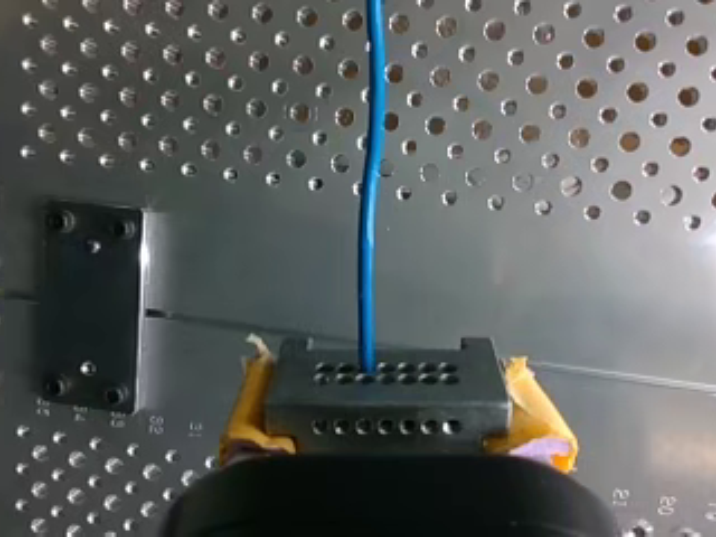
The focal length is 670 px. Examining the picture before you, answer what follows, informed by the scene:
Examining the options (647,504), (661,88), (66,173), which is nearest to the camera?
(661,88)

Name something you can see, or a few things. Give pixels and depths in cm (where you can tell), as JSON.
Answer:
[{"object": "blue cable", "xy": [374, 189]}, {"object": "bolted dark plate", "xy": [90, 303], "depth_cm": 32.5}]

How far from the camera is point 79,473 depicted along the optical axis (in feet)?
1.12

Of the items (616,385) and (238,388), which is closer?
(616,385)

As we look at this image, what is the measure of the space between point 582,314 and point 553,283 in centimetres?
1.9

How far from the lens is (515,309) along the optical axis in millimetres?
294

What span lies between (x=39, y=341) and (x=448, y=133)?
8.71 inches

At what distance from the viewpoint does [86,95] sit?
0.32 meters

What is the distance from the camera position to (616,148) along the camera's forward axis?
0.28 m

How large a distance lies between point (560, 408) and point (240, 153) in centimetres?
18.3

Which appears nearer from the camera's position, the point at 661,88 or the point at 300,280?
the point at 661,88

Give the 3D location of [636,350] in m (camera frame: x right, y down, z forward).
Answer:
(0.120, 0.035, 0.287)

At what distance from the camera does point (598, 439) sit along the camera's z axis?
29.5cm

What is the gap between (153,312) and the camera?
32.7cm

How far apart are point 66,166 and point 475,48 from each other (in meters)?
0.20

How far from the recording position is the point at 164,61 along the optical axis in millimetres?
308

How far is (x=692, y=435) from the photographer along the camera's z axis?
28.8 cm

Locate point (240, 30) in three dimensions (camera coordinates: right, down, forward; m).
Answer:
(-0.051, -0.104, 0.300)
